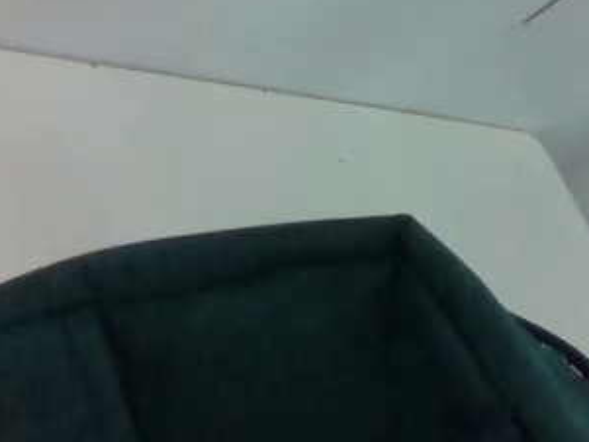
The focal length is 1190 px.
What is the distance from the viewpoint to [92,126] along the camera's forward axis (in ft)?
1.783

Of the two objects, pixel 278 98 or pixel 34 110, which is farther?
pixel 278 98

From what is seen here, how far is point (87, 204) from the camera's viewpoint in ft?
1.680

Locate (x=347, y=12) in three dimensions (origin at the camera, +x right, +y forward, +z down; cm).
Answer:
(2.8, 61.9, -10.9)

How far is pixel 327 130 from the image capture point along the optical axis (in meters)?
0.705

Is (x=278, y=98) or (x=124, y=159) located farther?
(x=278, y=98)

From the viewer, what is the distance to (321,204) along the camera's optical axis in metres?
0.656

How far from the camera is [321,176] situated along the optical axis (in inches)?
26.42

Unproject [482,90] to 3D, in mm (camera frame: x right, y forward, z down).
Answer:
(128, 806, -89)

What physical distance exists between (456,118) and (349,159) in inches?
6.51

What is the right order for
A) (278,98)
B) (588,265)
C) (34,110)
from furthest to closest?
1. (588,265)
2. (278,98)
3. (34,110)

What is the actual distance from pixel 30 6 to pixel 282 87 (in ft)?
0.669

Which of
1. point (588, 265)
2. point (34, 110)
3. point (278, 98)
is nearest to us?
point (34, 110)

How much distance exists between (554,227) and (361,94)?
238mm

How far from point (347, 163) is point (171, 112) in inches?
5.67

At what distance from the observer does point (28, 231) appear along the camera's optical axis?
0.479 m

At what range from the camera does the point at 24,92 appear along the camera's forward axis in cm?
52.1

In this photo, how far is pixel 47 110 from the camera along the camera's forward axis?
20.70 inches

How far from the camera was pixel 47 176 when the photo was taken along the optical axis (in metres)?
0.503

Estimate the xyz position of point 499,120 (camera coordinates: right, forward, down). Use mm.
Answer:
(154, 883, -76)

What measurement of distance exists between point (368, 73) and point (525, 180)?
241 millimetres

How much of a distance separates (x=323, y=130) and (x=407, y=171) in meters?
0.080

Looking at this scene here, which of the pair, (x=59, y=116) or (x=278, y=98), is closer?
(x=59, y=116)
